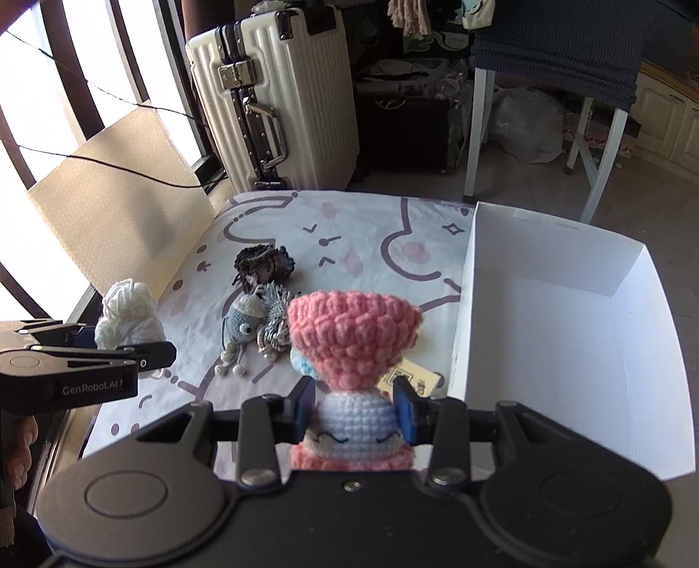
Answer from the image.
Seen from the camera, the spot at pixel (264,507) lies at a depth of 0.047 meters.
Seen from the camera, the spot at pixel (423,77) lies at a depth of 0.758 meters.
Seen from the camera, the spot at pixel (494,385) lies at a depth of 0.345 meters.
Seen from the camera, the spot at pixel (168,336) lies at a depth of 0.437 meters.
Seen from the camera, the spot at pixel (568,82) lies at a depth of 0.439 meters.
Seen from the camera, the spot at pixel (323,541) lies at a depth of 0.041 meters.
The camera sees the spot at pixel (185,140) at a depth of 0.657 meters.
